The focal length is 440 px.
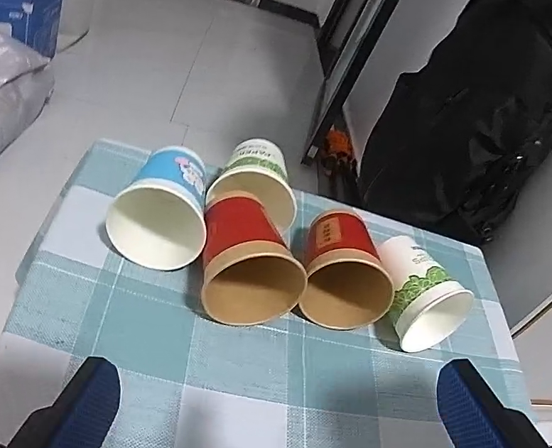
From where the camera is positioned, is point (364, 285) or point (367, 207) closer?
point (364, 285)

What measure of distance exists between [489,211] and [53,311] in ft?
1.715

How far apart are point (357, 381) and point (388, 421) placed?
0.122 feet

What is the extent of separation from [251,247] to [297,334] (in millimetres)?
84

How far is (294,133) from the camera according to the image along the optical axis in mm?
1342

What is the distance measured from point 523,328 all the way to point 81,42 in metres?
1.516

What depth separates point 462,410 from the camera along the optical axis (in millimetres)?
91

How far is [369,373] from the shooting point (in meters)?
0.306

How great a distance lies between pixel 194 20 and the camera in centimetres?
175.9

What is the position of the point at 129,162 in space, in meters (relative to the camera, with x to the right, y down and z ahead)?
(-0.130, -0.056, 0.374)

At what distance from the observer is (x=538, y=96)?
1.407 feet

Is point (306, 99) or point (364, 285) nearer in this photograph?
point (364, 285)

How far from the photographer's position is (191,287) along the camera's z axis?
0.306 metres

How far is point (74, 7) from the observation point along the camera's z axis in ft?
3.826

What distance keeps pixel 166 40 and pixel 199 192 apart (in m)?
1.456

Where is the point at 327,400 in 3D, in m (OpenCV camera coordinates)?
(0.035, 0.119, 0.278)

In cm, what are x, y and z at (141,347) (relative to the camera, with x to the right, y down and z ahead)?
(-8.5, 7.6, 25.7)

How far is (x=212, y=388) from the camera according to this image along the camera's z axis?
256mm

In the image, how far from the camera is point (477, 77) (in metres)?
0.507

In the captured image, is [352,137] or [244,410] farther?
[352,137]

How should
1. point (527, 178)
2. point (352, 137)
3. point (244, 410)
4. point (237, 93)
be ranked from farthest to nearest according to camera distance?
point (237, 93), point (352, 137), point (527, 178), point (244, 410)

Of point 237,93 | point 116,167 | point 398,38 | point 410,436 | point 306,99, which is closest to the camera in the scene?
point 410,436

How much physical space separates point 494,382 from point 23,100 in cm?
104.9
